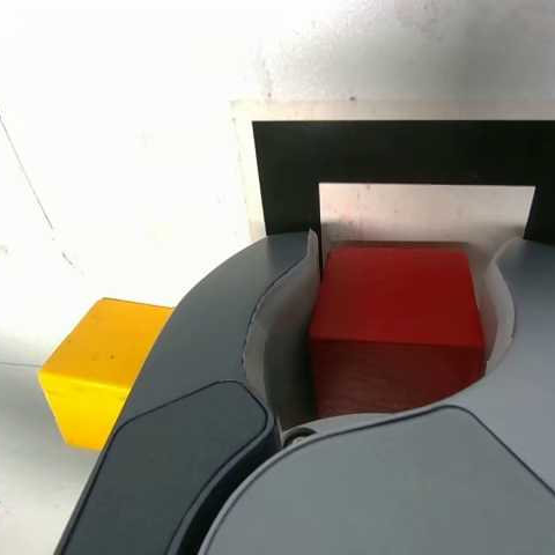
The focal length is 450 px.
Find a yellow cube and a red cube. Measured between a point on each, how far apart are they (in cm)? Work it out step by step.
Yellow cube: pixel (102, 368), depth ≈ 14.7 cm
Red cube: pixel (398, 325), depth ≈ 10.9 cm
Difference in the image plane ≈ 9.2 cm
Depth difference = 14.7 - 10.9 = 3.8 cm
Straight-line distance = sqrt(difference in the image plane^2 + depth difference^2) = sqrt(9.2^2 + 3.8^2) = 10.0 cm
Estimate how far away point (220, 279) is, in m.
0.102
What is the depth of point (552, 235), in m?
0.133
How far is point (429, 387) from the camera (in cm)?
11.2
